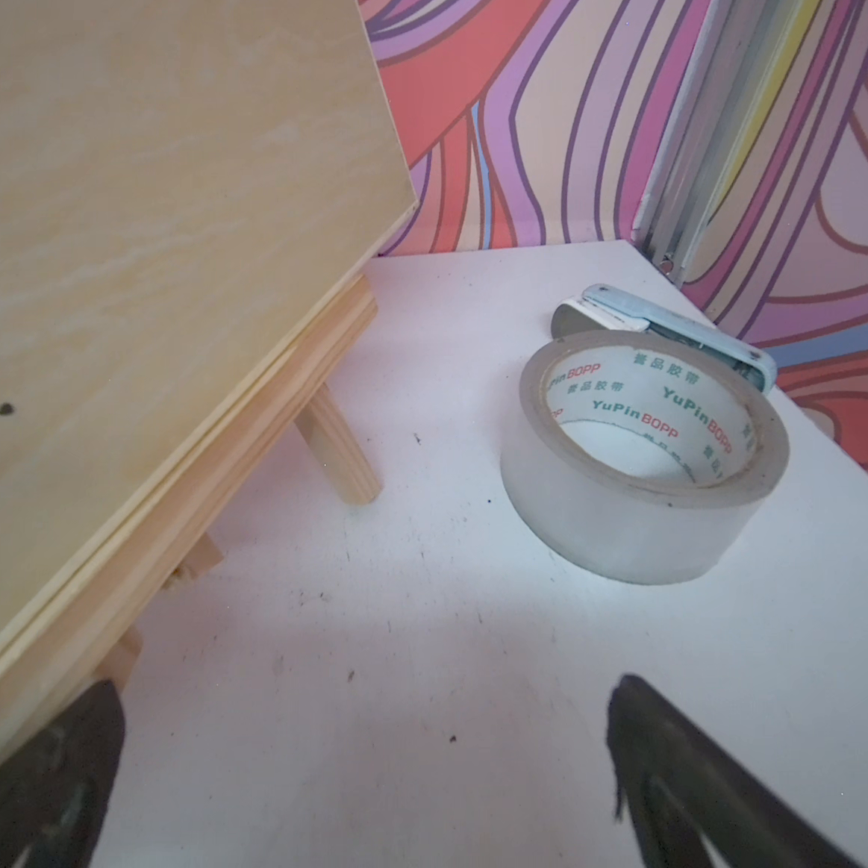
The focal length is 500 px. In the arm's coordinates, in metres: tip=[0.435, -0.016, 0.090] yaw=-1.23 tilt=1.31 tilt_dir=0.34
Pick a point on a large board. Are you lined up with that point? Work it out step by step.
Large board: at (39, 191)
Spot straight below the gripper: (370, 820)
Error right in the image: about -0.068 m
Error up in the image: about 0.066 m
Image right, in the arm's axes = (cos(yaw), sin(yaw)) = (cos(-1.23), sin(-1.23)) = (0.334, -0.942)
Image up, in the arm's axes = (-sin(yaw), cos(yaw)) = (0.942, 0.334)
Move = error right * image right + error up * image up = -0.068 * (0.334, -0.942) + 0.066 * (0.942, 0.334) = (0.039, 0.086) m
Goal = tip + move = (0.435, -0.016) + (0.039, 0.086) = (0.474, 0.070) m
Length of the move = sqrt(0.039^2 + 0.086^2) = 0.094 m
Lined up (within 0.02 m)? 0.094 >= 0.02, so no
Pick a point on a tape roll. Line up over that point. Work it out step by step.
Tape roll: at (645, 443)
Spot straight below the gripper: (370, 820)
Error right in the image: about 0.136 m
Error up in the image: about 0.141 m
Image right, in the arm's axes = (cos(yaw), sin(yaw)) = (cos(-1.23), sin(-1.23)) = (0.334, -0.942)
Image up, in the arm's axes = (-sin(yaw), cos(yaw)) = (0.942, 0.334)
Move = error right * image right + error up * image up = 0.136 * (0.334, -0.942) + 0.141 * (0.942, 0.334) = (0.178, -0.081) m
Goal = tip + move = (0.435, -0.016) + (0.178, -0.081) = (0.613, -0.097) m
Length of the move = sqrt(0.178^2 + (-0.081)^2) = 0.196 m
Already lined up (within 0.02 m)? 0.196 >= 0.02, so no
